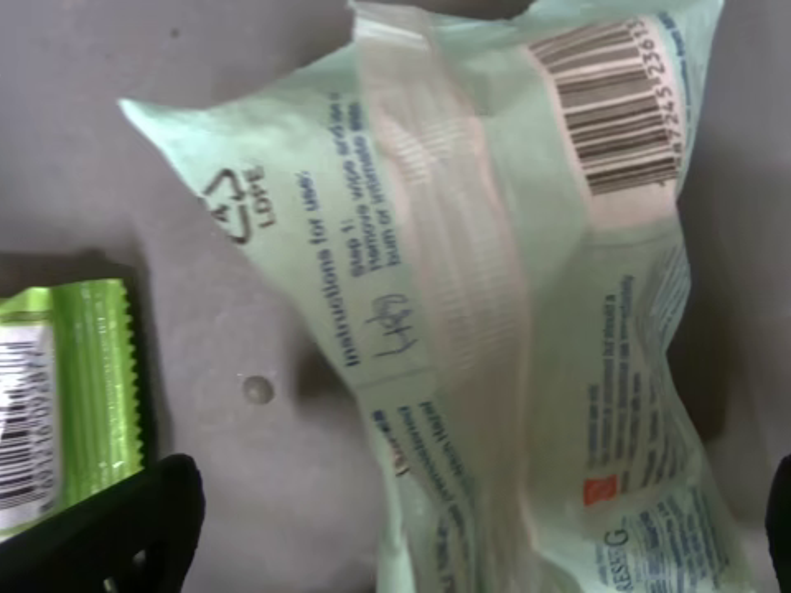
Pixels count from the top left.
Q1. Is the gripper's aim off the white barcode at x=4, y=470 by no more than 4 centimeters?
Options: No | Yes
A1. No

